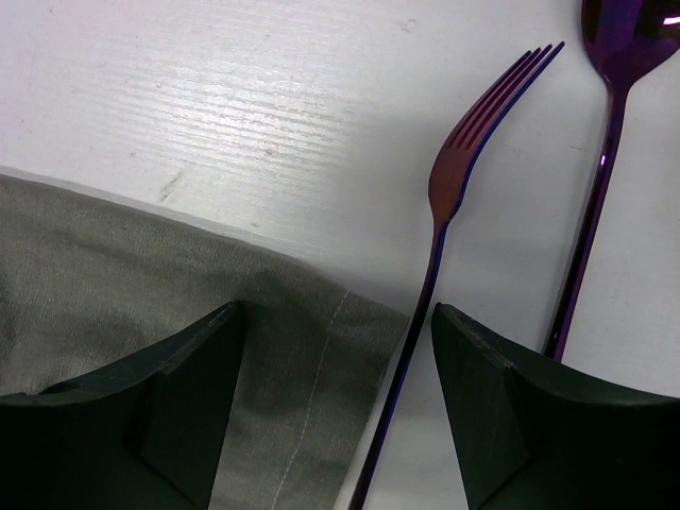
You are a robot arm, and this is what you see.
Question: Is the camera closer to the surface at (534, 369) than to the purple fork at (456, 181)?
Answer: yep

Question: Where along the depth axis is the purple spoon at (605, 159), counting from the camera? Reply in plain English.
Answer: The purple spoon at (605, 159) lies at roughly 13.5 centimeters from the camera.

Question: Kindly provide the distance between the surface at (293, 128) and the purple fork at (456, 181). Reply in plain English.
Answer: Measured in 3D, the distance from the surface at (293, 128) to the purple fork at (456, 181) is 5.7 centimeters.

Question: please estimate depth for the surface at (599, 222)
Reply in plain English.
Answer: The surface at (599, 222) appears at a camera distance of 14.1 centimeters.

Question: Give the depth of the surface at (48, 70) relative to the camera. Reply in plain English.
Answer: Looking through the camera, the surface at (48, 70) is about 14.0 centimeters away.

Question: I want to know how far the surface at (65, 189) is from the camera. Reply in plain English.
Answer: The distance from the camera to the surface at (65, 189) comes out to 14.8 centimeters.

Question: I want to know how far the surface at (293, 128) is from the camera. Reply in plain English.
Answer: From where the picture was taken, the surface at (293, 128) is about 14.0 centimeters away.

